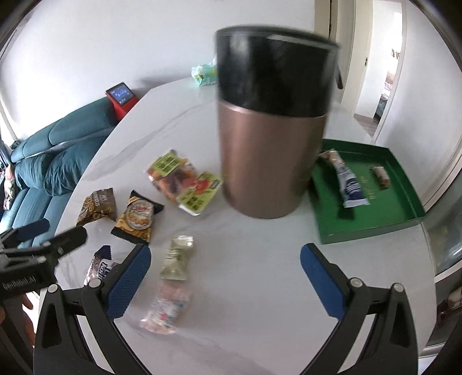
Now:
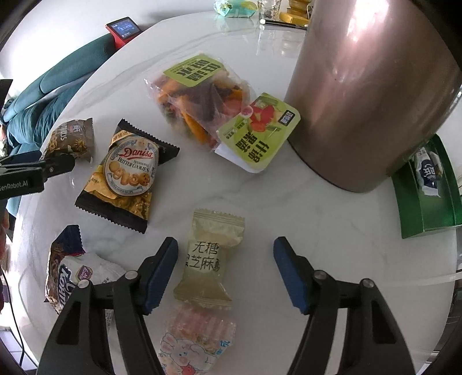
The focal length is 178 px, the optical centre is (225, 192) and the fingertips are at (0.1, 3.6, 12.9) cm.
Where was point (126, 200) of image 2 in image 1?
[138, 231]
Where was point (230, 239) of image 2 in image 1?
[185, 246]
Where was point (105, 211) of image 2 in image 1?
[127, 237]
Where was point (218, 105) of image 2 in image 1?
[178, 183]
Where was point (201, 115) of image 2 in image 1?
[170, 190]
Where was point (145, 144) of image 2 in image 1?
[146, 204]
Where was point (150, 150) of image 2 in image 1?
[149, 207]
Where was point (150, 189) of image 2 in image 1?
[150, 226]
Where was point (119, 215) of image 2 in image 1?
[134, 239]
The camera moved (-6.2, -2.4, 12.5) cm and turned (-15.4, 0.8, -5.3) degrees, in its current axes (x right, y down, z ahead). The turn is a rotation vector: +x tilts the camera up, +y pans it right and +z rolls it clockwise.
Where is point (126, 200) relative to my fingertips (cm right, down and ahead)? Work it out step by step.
Match in image 1: (138, 231)
Lens distortion: too large to triangulate
Depth by eye: about 11.8 cm
Right of the camera: about -7.5 cm
Down from the camera: about 0.6 cm
From the fingertips = (right, down, depth) - fingertips = (-7.5, 0.6, 11.8) - (0.1, 3.6, 12.9) = (-7.6, -3.0, -1.1) cm
Between the fingers? no
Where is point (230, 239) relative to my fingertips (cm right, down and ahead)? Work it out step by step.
Match in image 1: (185, 246)
Lens distortion: too large to triangulate
Depth by eye: about 10.9 cm
Right of the camera = (x - centre x) * depth / focal length = (230 - 225) * 10.9 / 178 = 0.3 cm
Down from the camera = (y - centre y) * depth / focal length = (239 - 192) * 10.9 / 178 = 2.9 cm
From the fingertips = (right, down, depth) - fingertips = (0.3, 2.9, 10.9) - (0.1, 3.6, 12.9) = (0.2, -0.7, -2.0) cm
Between the fingers? maybe
